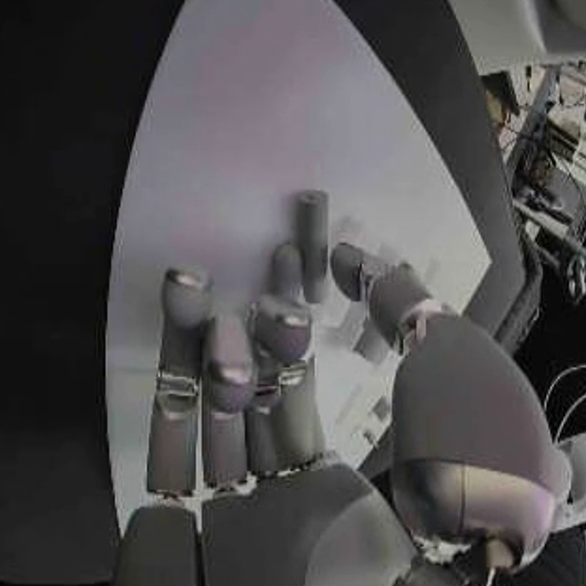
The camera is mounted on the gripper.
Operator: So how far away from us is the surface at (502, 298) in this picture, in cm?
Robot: 40.5
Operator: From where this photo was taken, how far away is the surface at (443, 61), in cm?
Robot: 11.6
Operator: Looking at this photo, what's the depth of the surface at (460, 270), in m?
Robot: 0.234
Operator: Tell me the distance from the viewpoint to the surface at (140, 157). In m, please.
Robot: 0.084
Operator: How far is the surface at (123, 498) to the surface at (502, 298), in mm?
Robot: 637
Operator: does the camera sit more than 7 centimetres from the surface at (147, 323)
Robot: Yes.
